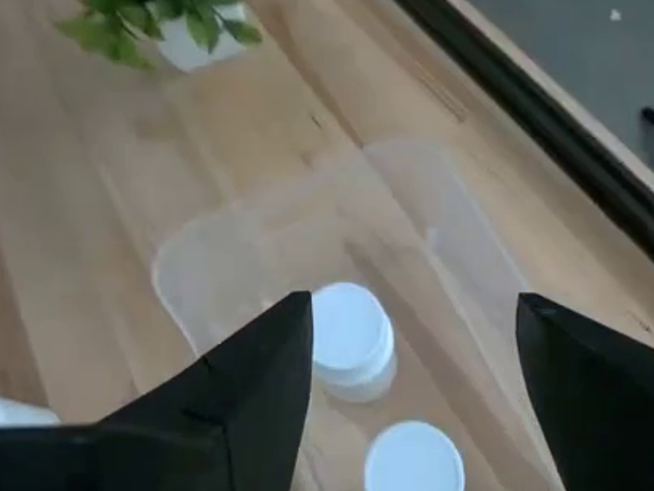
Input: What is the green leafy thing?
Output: A potted plant
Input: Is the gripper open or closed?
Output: Open
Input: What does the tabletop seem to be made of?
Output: Wood
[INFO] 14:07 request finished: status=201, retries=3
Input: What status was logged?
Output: The logged status was 201.
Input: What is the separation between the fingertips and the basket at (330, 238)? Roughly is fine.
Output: 21 cm
